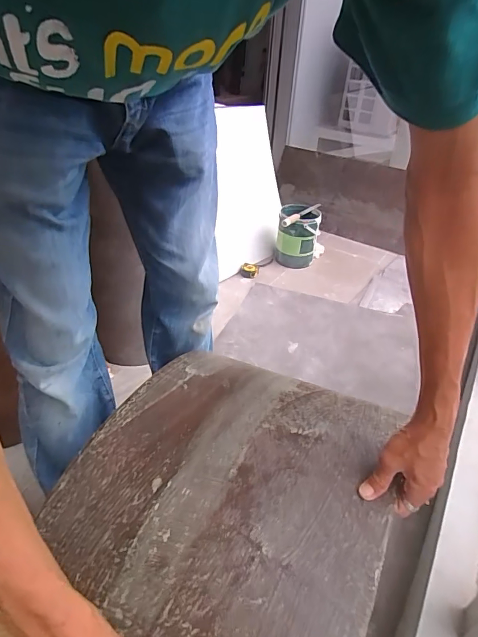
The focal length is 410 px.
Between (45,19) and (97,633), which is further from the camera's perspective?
(97,633)

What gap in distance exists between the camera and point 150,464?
482 millimetres

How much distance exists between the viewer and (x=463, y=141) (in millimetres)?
311

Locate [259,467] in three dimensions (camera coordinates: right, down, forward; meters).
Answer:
(0.024, 0.179, 0.487)

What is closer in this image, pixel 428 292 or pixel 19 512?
pixel 19 512

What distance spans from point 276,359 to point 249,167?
917 millimetres

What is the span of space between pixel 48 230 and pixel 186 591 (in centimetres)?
41.5

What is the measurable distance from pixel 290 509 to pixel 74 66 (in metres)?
0.45

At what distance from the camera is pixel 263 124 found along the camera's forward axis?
1707 millimetres

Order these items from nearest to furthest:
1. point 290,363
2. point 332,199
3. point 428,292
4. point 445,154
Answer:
1. point 445,154
2. point 428,292
3. point 290,363
4. point 332,199

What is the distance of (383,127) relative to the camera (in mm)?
2167

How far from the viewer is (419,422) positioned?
43.1cm

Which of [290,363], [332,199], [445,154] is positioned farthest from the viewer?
[332,199]

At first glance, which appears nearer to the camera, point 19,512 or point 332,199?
point 19,512

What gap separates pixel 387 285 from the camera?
5.069ft

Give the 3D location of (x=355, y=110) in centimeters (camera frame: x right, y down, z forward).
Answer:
(62.0, -110.6, 215.3)

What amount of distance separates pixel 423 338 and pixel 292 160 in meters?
1.80

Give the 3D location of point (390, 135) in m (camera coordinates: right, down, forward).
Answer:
(0.812, -0.983, 2.175)

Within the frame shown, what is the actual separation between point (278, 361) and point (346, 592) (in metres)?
0.81

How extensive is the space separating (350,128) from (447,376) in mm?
2136

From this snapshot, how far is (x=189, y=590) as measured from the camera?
401 mm

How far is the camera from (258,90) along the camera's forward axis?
2.61 m

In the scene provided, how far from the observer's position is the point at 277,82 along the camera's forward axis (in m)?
1.96
